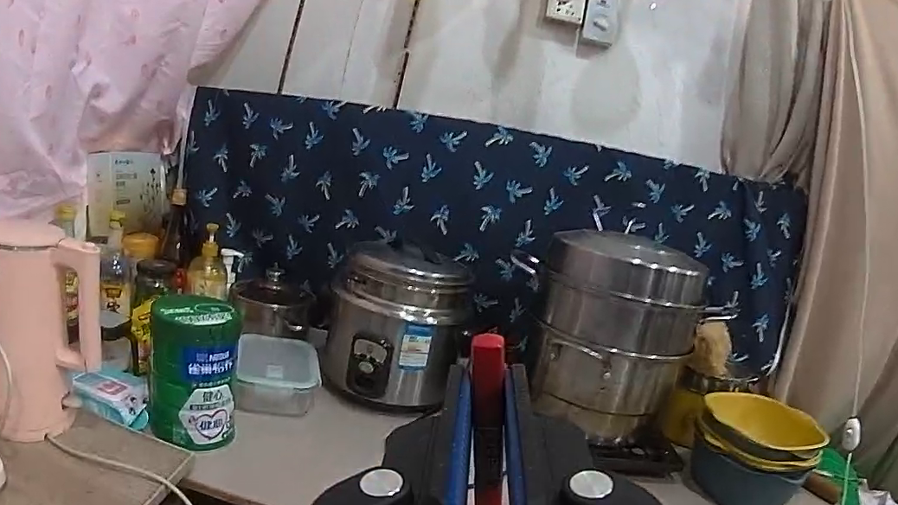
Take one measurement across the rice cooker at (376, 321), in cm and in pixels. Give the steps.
Actual size ≈ 21.8 cm
Edges: (332, 308), (456, 346)
Size in pixels = sqrt((456 - 332)^2 + (346 - 308)^2) = 130 px
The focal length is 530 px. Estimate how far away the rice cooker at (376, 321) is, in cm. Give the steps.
Depth = focal length * actual size / size in pixels = 530 * 21.8 / 130 = 88.9 cm
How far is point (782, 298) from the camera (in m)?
1.062
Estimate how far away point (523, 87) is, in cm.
119.7
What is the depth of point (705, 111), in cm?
123.0
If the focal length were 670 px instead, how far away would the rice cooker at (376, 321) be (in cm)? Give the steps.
Depth = focal length * actual size / size in pixels = 670 * 21.8 / 130 = 112.4 cm
